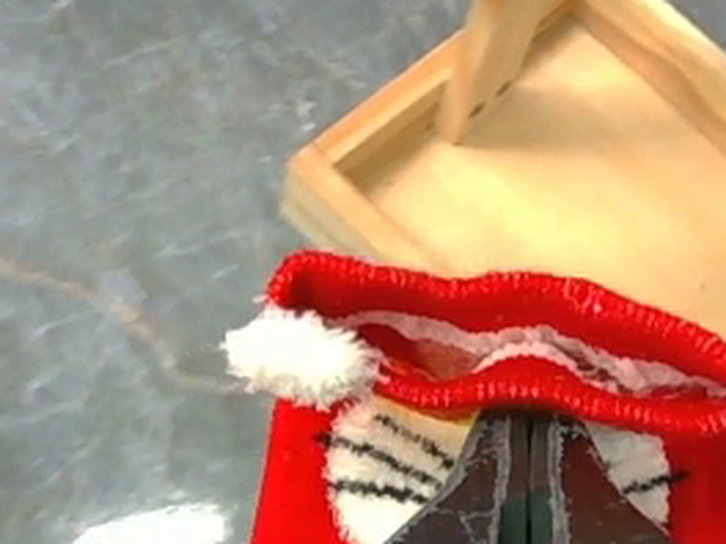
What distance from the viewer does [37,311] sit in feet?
1.742

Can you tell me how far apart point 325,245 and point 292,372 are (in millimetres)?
425

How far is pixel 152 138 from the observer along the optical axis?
1.892 ft

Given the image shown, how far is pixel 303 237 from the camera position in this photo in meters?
0.564

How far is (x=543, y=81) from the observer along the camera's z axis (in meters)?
0.619

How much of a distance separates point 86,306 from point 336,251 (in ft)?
0.392

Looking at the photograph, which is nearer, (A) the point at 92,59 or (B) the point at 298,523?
(B) the point at 298,523

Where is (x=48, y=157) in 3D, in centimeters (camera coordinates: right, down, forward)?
(-15.3, -5.6, 56.5)

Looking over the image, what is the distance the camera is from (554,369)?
13.4 cm

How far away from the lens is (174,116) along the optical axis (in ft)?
1.916

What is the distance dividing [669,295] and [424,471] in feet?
1.485

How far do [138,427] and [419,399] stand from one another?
0.400 meters

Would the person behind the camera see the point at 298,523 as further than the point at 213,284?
No

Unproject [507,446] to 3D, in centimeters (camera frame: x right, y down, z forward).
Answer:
(1.7, 2.0, 12.2)

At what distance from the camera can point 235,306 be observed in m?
0.544

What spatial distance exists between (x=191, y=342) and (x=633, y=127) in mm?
278

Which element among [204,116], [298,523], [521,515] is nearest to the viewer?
[521,515]

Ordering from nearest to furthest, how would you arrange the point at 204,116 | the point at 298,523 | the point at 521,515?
the point at 521,515 < the point at 298,523 < the point at 204,116

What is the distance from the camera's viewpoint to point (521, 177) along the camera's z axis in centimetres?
58.9

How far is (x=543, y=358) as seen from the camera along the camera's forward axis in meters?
0.136

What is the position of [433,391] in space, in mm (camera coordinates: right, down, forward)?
(9, 15, 132)

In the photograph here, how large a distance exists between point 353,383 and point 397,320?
0.038 ft

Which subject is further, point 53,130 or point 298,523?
point 53,130
